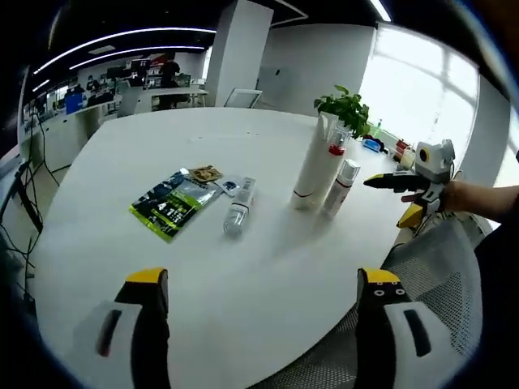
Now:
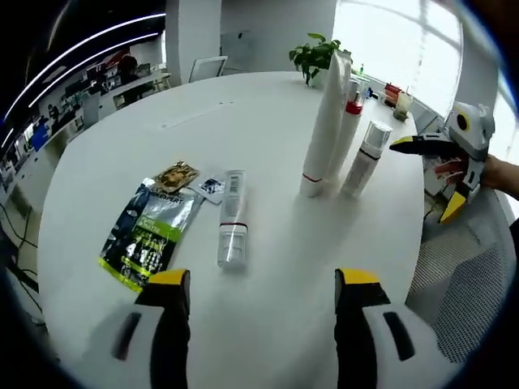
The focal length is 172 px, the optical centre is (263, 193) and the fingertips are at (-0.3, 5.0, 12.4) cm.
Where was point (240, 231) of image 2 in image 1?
[245, 211]
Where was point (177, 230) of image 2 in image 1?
[199, 204]
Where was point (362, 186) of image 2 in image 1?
[336, 208]
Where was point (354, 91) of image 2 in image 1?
[338, 139]
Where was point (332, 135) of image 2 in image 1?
[316, 166]
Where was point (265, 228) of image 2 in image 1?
[260, 222]
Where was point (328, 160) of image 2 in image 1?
[311, 183]
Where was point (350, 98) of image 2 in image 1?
[335, 143]
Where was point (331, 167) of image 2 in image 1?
[315, 191]
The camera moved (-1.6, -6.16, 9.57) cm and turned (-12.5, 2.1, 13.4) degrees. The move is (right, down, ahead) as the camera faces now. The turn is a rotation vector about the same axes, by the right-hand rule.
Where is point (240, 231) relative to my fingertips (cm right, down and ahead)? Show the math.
Same point in image 1: (245, 211)
Lens distortion: small
With the camera's turn undone = (245, 211) rotated by (12.5, -2.1, -13.4) degrees = (239, 178)
Parallax in y = 178 - 231 = -53 px
Pixels from centre = 178 - 193 = -15 px
Depth = (focal length · move down - pixels from centre · move ahead) / parallax = (172 · (-6.16) - (-15) · 9.57) / (-53) = (-1059.52 - (-143.55)) / (-53) = -915.97 / (-53) = 17.3 cm
Right of the camera = (x - centre x) · depth / focal length = (240 - 263) · 17.3 / 172 = -2.3 cm
Down from the camera = (y - centre y) · depth / focal length = (231 - 193) · 17.3 / 172 = 3.8 cm
From the fingertips = (right, down, depth) - fingertips = (-2.3, 3.8, 17.3) - (-0.3, 5.0, 12.4) = (-2.0, -1.2, 4.9) cm
If I closed now, would that point be between the fingertips? no
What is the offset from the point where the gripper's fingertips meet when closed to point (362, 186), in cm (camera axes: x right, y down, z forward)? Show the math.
Same point in image 1: (336, 208)
Lens distortion: too large to triangulate
Estimated depth ≈ 21.3 cm
Right of the camera ≈ 13.9 cm
Down from the camera ≈ -1.0 cm
From the fingertips = (right, down, depth) - fingertips = (13.9, -1.0, 21.3) - (-0.3, 5.0, 12.4) = (14.2, -6.0, 8.9) cm
If I closed now, would that point be between the fingertips? no
